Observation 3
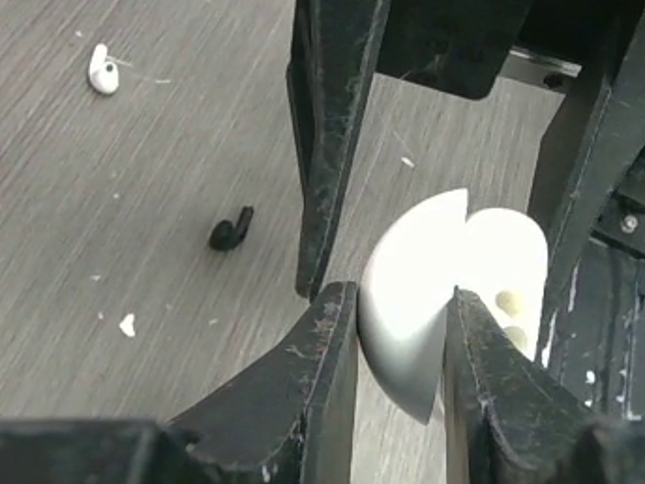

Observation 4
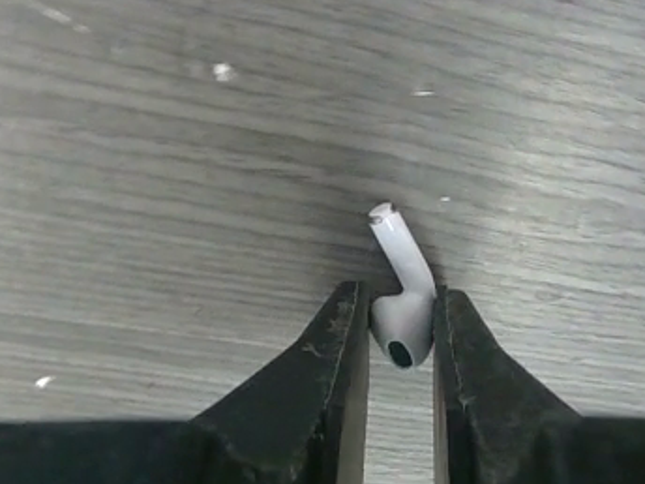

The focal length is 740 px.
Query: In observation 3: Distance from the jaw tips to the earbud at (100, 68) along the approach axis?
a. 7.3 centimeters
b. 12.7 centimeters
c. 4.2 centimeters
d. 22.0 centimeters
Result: d.
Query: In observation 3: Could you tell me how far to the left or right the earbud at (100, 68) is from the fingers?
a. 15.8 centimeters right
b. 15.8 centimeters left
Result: b.
